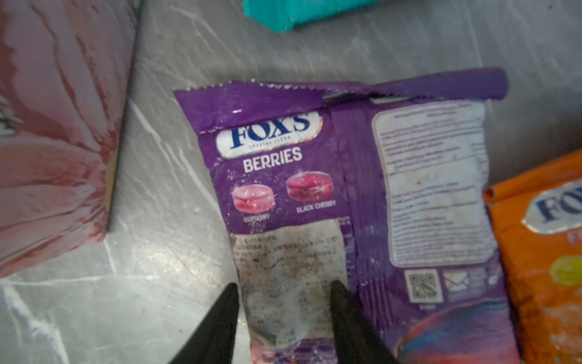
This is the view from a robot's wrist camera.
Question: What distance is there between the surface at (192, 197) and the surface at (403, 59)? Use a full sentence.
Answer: The segment joining the surface at (192, 197) and the surface at (403, 59) has a length of 12.6 centimetres.

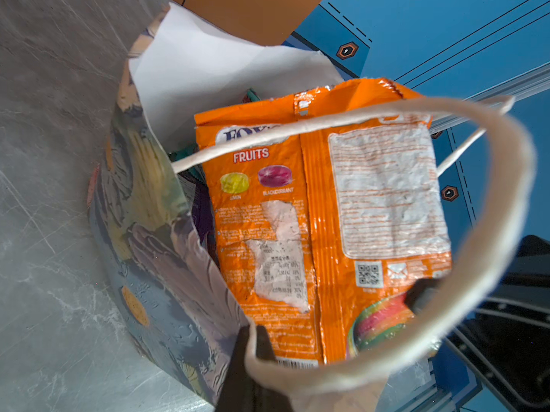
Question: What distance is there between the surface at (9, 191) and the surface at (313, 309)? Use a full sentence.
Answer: The segment joining the surface at (9, 191) and the surface at (313, 309) has a length of 31.8 centimetres.

